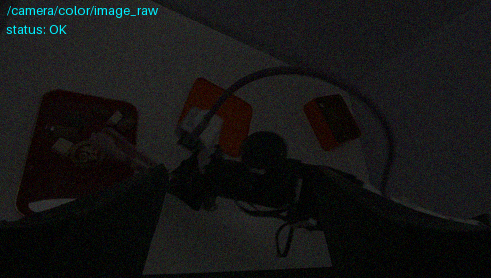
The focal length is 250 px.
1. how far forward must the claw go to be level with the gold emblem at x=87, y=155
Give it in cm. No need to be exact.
19
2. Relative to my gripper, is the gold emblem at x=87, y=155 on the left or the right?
left
